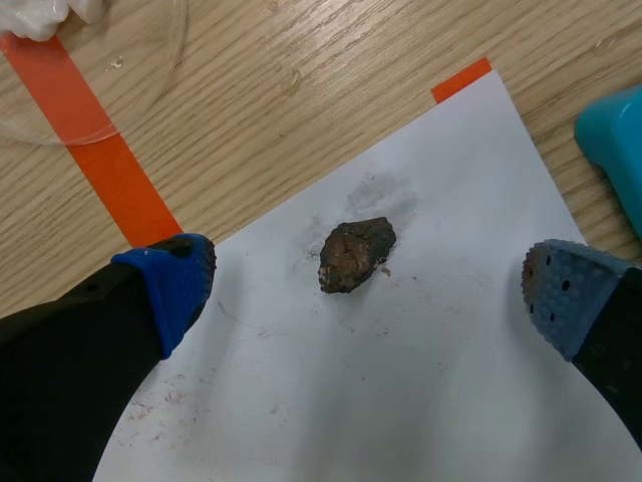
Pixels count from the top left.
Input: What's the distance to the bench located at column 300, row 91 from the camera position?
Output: 12.9 cm.
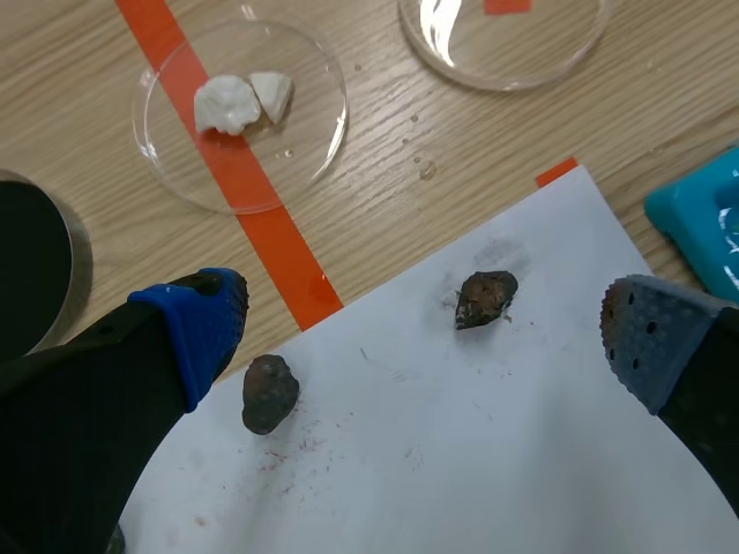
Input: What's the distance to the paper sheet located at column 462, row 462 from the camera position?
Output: 17.7 cm.
